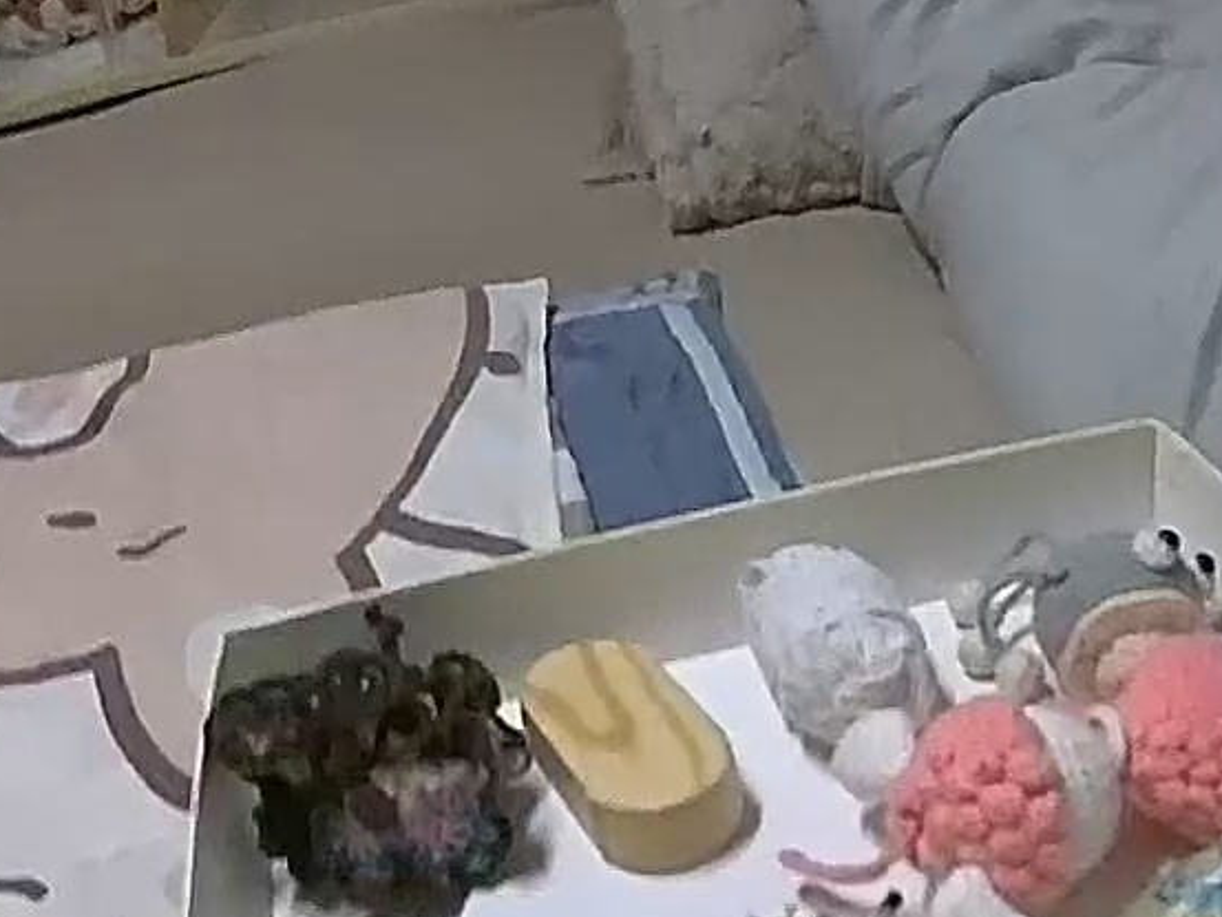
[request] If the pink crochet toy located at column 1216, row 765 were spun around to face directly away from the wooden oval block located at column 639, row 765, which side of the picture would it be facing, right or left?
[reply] right
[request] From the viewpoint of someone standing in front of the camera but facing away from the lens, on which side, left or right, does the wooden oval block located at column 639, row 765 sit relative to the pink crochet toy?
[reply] left
